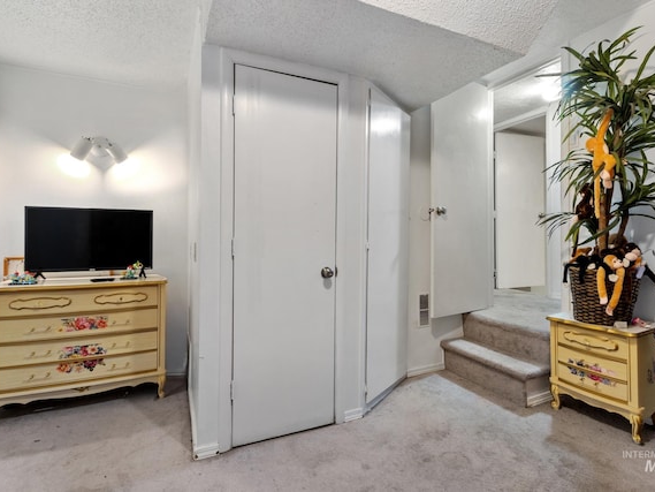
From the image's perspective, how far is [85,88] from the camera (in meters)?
2.80

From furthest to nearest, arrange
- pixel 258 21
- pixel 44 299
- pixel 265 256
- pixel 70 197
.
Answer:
1. pixel 70 197
2. pixel 44 299
3. pixel 265 256
4. pixel 258 21

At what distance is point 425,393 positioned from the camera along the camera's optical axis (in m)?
2.47

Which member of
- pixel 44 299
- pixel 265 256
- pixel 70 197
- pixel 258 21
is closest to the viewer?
pixel 258 21

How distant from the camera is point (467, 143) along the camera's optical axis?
2.93m

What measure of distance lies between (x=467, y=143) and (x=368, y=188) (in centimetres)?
133

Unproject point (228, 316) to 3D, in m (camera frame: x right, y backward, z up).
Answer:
(-0.53, -1.82, -0.38)

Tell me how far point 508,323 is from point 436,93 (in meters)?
1.88

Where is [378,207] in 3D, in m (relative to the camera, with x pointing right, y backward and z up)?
(0.35, -2.29, 0.26)

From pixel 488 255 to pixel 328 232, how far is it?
180 centimetres

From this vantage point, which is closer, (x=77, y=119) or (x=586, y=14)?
(x=586, y=14)

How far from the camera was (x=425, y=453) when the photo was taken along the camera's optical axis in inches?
69.5

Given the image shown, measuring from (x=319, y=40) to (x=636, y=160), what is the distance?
1.95 m

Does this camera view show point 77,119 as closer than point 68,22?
No

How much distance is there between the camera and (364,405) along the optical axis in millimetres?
2188

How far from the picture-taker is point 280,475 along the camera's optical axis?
1618 mm

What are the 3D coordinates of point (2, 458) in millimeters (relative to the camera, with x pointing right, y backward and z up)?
(-1713, -1816, -1120)

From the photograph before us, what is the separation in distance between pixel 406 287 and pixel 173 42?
7.98ft

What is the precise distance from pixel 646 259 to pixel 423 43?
1.90m

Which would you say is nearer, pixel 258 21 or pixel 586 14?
pixel 258 21

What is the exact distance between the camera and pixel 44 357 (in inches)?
88.8

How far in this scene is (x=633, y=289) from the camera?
1.87 m

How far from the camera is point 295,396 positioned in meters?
1.98
